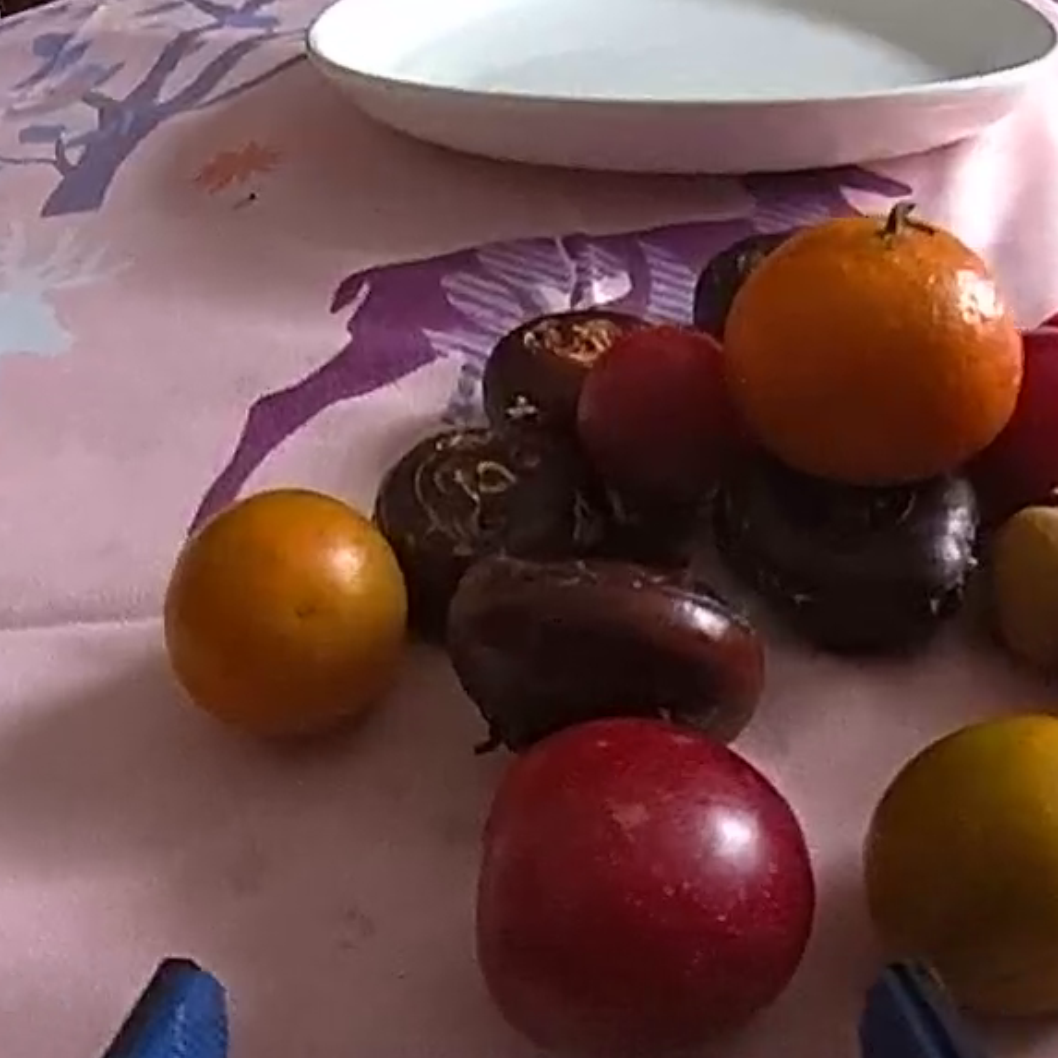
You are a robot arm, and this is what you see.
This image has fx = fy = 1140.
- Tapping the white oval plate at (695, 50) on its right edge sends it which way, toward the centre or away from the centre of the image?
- toward the centre
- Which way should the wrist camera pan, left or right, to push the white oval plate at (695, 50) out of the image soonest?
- left
